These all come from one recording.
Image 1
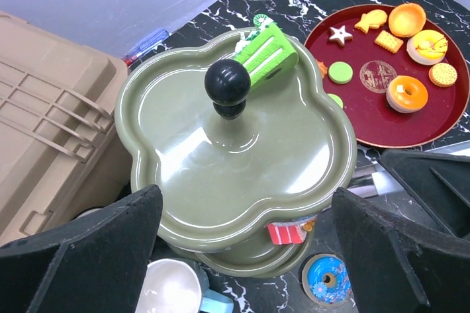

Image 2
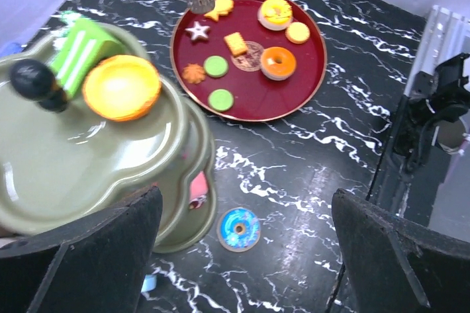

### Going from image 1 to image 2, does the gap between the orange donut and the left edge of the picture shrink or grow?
shrink

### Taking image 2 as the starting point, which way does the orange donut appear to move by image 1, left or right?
right

